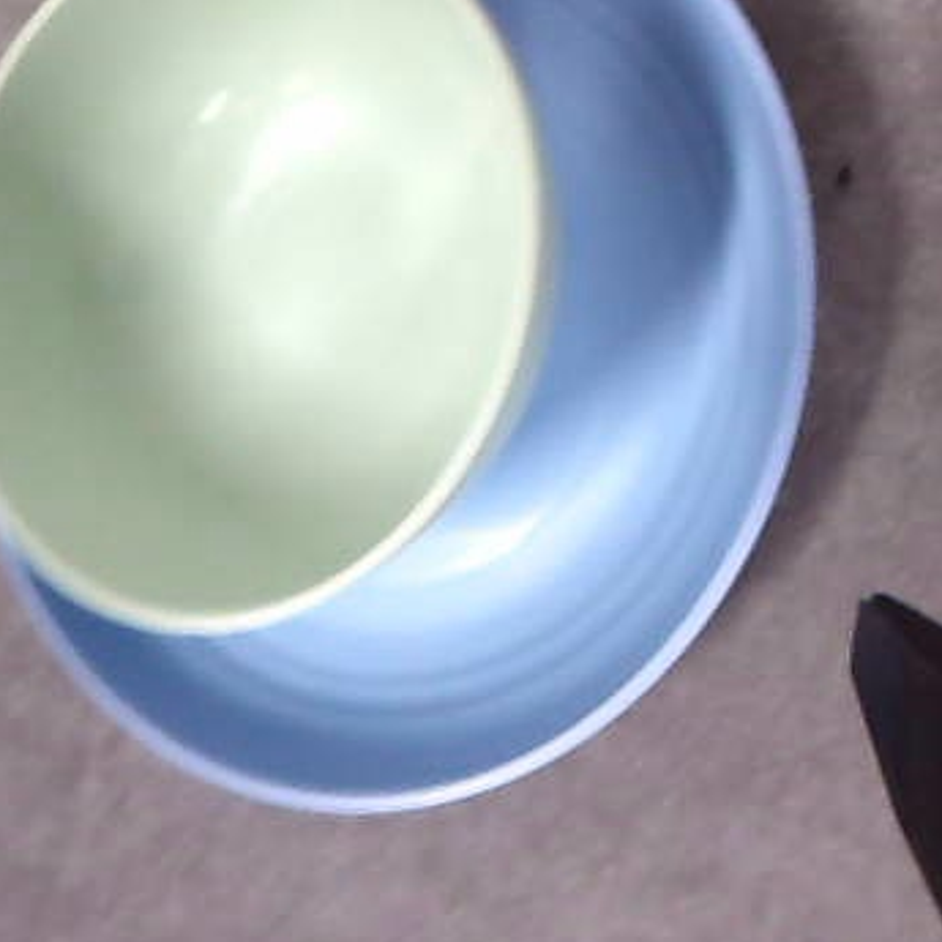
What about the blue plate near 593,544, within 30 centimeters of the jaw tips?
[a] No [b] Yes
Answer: [b]
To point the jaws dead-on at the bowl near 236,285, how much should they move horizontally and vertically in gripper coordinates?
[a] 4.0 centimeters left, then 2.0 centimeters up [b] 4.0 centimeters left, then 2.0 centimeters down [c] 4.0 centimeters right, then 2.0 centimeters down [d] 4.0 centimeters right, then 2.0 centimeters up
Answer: [b]
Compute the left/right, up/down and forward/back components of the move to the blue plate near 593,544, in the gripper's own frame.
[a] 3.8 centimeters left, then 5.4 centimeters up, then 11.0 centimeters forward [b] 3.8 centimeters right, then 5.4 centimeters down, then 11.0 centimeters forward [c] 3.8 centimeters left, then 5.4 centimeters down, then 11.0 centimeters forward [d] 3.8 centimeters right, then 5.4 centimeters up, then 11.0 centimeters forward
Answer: [b]
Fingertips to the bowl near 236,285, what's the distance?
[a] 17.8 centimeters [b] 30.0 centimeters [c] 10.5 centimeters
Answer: [a]
